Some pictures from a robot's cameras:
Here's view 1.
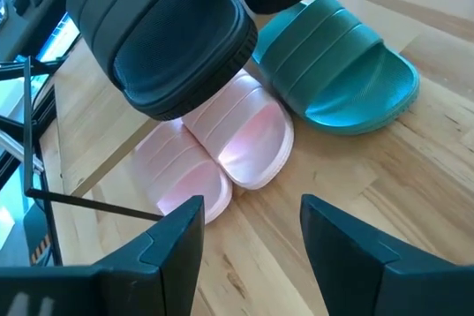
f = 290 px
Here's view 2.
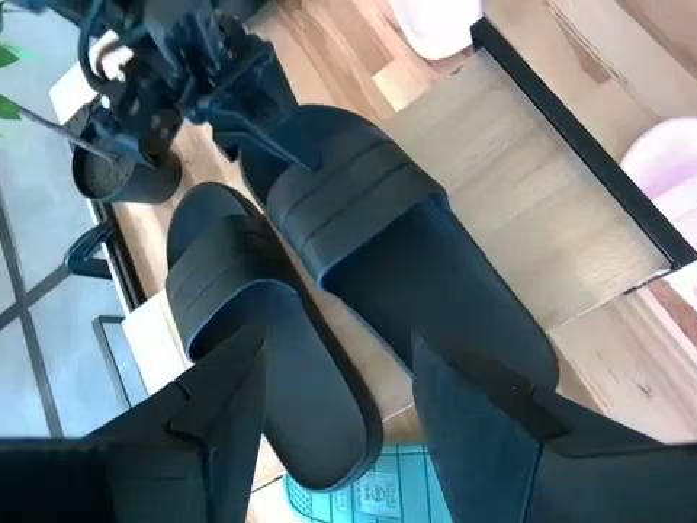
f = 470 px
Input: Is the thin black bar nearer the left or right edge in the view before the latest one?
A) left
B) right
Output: A
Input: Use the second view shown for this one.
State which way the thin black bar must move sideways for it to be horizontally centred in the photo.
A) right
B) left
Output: B
